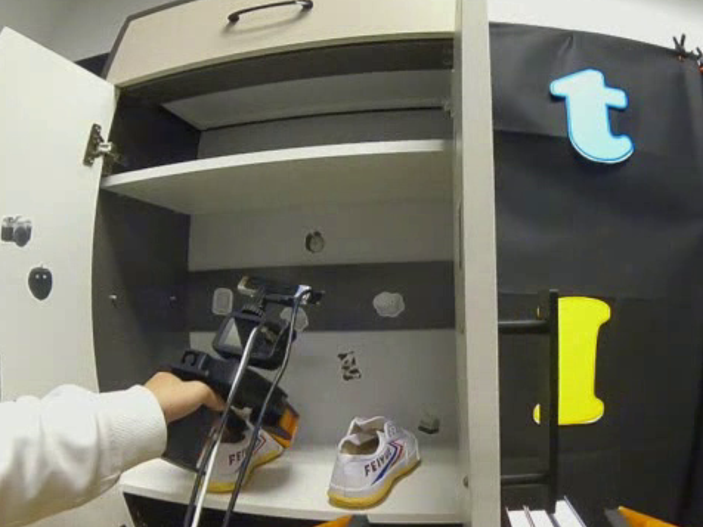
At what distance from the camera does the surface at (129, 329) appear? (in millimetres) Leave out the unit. 643
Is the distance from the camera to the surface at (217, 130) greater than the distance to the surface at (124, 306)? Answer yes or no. Yes
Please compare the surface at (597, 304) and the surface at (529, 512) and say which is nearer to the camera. surface at (529, 512)
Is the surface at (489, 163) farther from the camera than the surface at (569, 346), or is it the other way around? surface at (569, 346)
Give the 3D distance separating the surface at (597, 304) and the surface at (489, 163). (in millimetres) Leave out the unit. 852
